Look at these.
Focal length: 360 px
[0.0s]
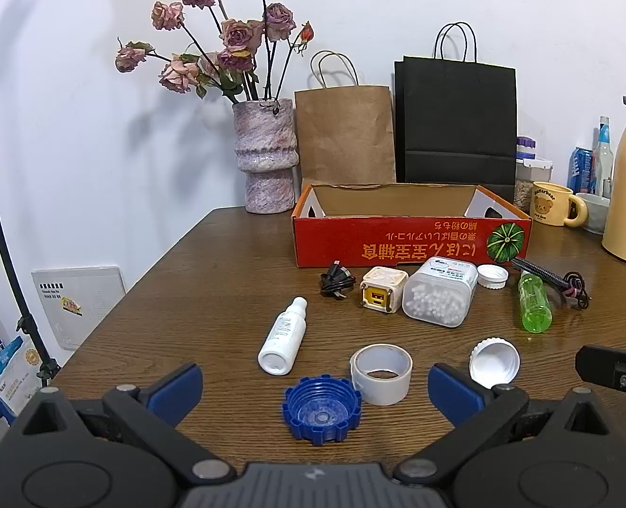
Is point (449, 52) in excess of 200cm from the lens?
nope
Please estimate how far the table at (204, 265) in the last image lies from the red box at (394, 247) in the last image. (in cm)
roughly 27.3cm
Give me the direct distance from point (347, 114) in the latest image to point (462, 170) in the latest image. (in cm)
roughly 27.1cm
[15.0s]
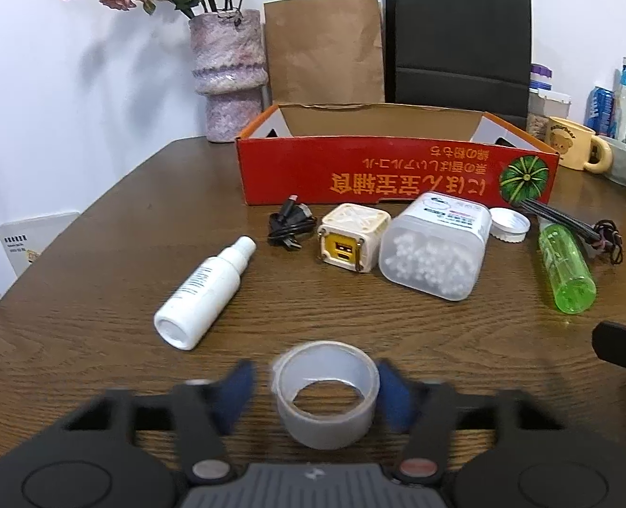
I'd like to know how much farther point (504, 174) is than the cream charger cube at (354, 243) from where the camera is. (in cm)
roughly 7.4cm
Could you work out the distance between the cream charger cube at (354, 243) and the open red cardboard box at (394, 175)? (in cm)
roughly 12.1cm
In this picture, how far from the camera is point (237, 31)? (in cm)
roughly 49.4cm
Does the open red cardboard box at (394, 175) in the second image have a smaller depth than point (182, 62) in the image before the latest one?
yep
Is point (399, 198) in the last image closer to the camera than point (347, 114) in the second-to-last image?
yep
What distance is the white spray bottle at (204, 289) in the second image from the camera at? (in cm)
roughly 19.9cm
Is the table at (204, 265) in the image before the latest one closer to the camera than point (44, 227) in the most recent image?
yep
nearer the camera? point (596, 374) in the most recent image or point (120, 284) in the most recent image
point (596, 374) in the most recent image
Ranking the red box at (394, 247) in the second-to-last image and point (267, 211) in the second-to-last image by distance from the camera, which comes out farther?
point (267, 211) in the second-to-last image
